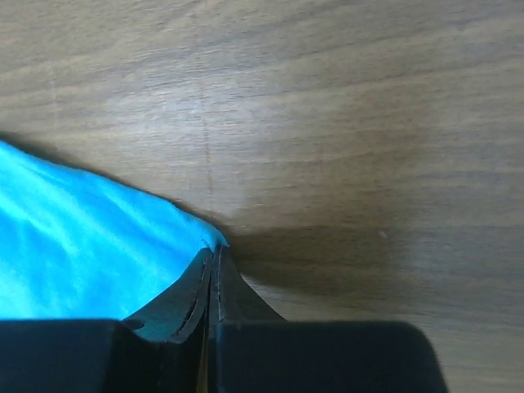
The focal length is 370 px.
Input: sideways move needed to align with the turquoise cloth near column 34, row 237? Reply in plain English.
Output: The lateral shift required before the jaws line up with the turquoise cloth is 0.090m left.
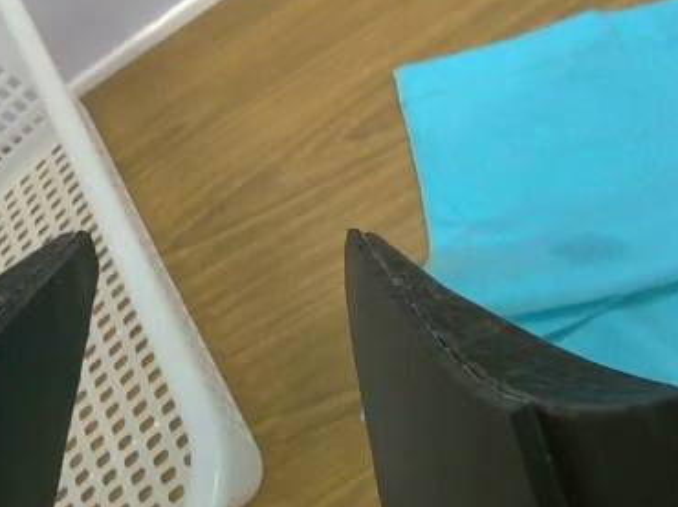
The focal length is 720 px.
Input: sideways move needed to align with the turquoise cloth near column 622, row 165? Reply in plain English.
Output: The lateral shift required before the jaws line up with the turquoise cloth is 0.163m right.
